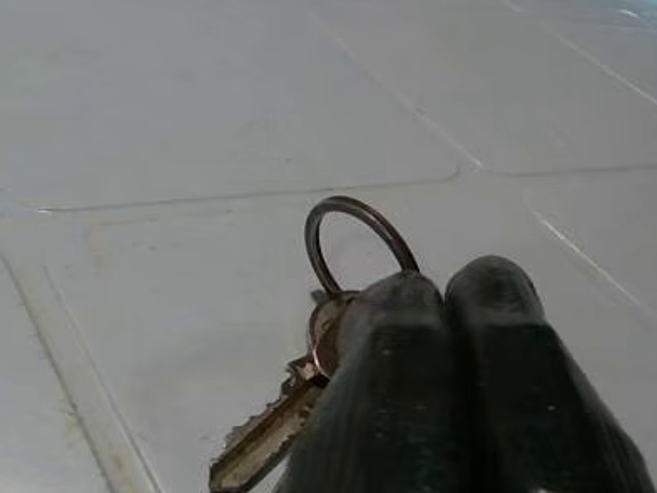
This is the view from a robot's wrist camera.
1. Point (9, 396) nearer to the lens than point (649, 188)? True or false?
true
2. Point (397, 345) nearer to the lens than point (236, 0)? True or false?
true
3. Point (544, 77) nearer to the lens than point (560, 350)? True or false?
false
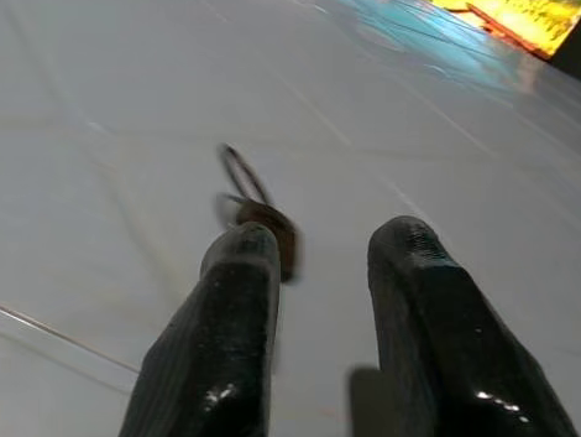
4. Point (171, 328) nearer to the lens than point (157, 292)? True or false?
true
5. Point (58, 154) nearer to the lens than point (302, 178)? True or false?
true
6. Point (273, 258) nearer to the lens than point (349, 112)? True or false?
true
